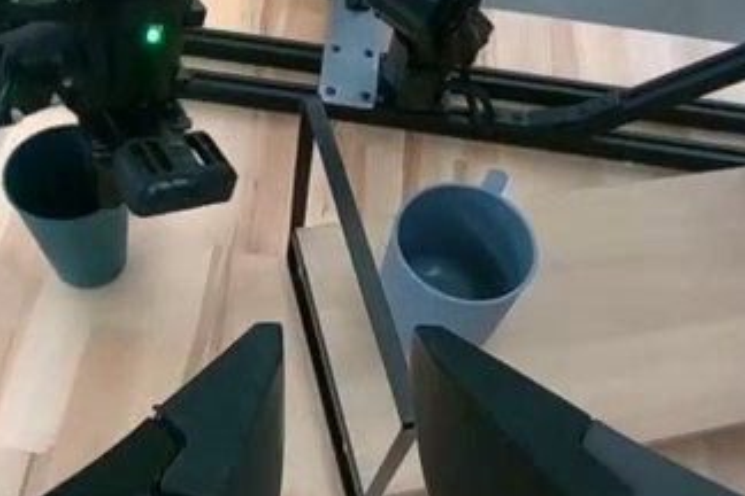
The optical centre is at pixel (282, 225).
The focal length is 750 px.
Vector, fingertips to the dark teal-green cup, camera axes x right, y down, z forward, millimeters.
-139, -17, 365

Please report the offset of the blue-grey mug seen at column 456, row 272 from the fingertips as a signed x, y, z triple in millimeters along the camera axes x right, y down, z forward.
108, 12, 396

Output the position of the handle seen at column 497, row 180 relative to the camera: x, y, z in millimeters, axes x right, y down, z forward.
140, -30, 482

